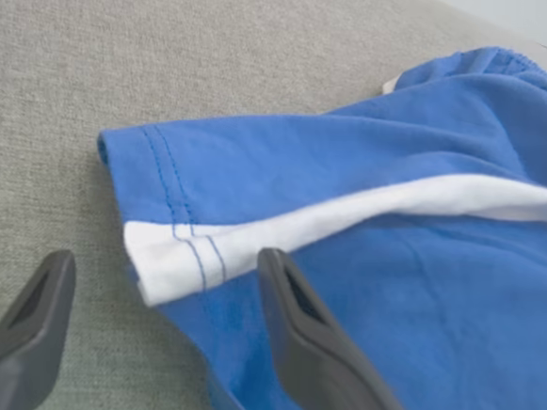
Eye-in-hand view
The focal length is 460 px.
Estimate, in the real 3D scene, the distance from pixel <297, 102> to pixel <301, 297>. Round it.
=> 15 cm
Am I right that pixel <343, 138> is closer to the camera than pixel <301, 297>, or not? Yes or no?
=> no
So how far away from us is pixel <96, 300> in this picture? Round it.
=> 12 cm
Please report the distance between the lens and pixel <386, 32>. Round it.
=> 33 cm
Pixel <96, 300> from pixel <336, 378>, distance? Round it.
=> 8 cm
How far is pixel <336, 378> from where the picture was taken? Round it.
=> 8 cm
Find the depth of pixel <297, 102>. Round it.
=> 23 cm
